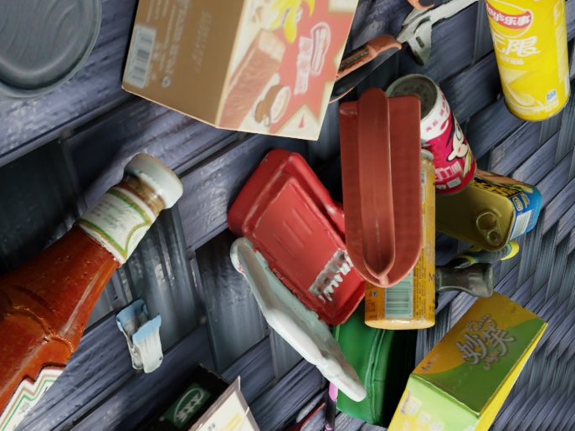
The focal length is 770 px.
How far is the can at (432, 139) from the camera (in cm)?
68.1
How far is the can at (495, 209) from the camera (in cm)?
77.1
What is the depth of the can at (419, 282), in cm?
63.9
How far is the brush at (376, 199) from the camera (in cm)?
58.0
